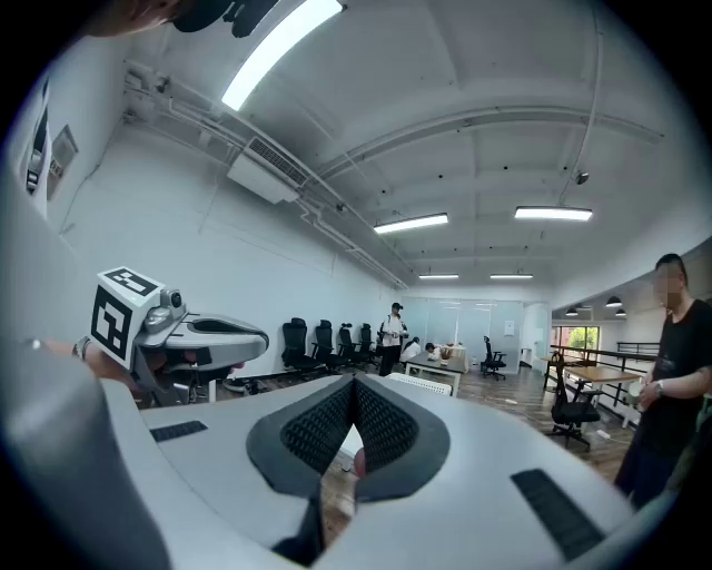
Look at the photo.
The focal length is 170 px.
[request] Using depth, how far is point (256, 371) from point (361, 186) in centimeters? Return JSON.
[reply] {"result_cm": 353}
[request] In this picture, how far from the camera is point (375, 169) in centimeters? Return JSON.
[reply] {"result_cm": 233}
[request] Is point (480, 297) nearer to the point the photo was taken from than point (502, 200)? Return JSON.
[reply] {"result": false}
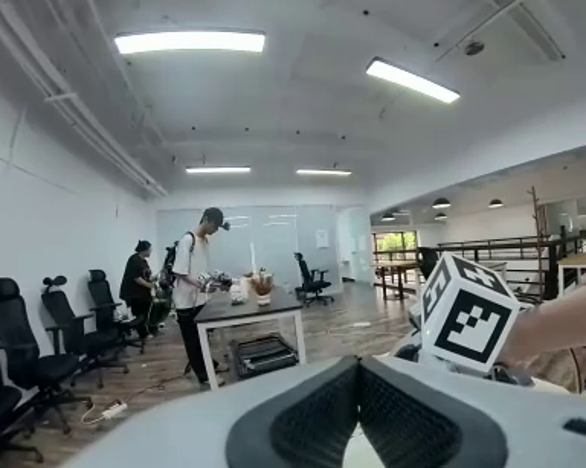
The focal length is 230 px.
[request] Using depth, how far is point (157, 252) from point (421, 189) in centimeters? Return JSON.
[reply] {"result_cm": 568}
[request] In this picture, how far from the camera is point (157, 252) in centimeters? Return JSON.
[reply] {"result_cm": 494}
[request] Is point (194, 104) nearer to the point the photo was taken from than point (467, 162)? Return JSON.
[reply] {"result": false}
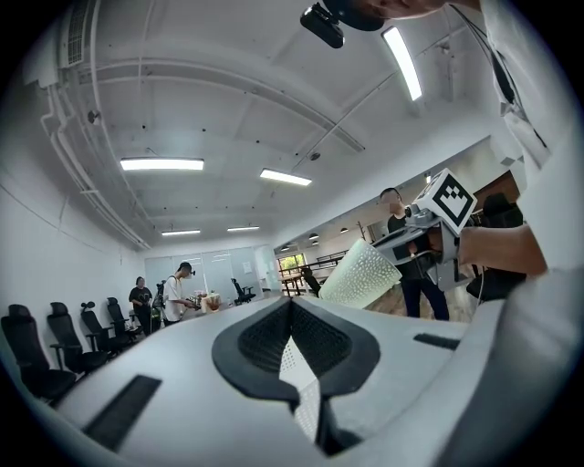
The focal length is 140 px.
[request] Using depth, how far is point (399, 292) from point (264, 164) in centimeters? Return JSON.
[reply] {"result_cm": 403}
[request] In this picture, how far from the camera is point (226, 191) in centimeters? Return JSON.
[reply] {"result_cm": 365}
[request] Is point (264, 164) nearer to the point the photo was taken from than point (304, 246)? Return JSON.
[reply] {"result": true}
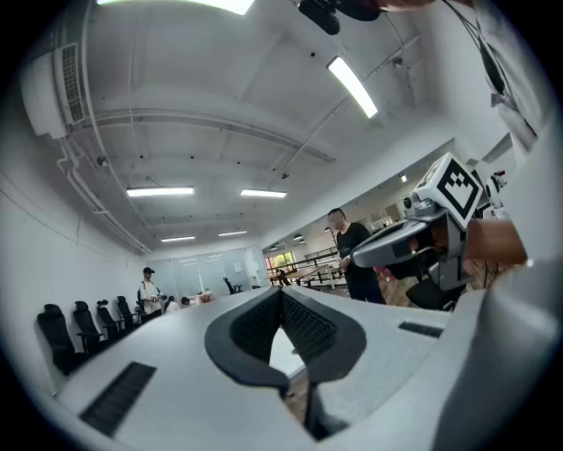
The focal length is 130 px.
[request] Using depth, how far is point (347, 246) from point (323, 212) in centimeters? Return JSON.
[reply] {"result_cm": 268}
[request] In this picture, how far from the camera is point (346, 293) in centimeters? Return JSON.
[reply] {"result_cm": 272}
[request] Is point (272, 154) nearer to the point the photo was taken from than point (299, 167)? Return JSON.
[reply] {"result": true}
